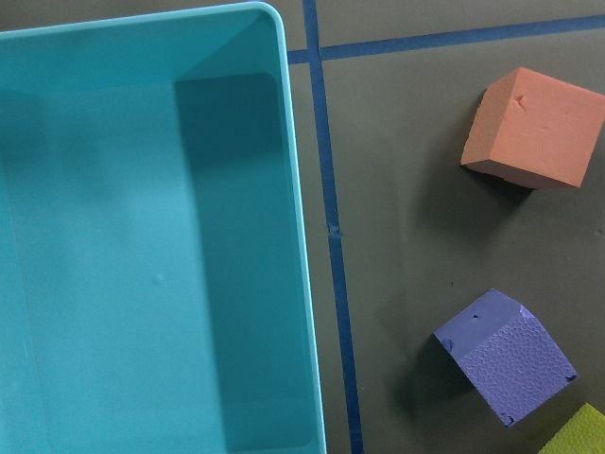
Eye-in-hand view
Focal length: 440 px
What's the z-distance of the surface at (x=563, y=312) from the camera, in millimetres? 353
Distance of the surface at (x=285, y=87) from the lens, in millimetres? 236
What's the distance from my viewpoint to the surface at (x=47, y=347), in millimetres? 360
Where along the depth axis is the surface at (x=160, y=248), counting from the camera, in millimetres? 351
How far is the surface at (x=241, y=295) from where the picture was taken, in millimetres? 354
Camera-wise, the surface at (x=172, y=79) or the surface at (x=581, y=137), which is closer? surface at (x=581, y=137)
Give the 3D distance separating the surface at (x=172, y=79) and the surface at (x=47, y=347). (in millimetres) 239
